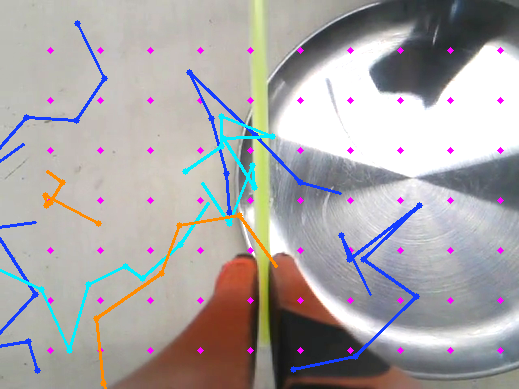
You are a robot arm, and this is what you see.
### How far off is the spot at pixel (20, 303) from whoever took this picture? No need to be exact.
roughly 37 cm

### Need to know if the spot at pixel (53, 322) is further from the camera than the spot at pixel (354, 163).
yep

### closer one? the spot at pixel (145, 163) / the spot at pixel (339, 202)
the spot at pixel (339, 202)

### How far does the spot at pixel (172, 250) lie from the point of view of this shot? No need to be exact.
roughly 33 cm

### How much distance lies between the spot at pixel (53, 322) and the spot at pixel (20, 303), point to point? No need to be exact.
roughly 4 cm

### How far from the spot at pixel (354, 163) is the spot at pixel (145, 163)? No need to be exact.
roughly 18 cm

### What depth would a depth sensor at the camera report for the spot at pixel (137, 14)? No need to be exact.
roughly 37 cm

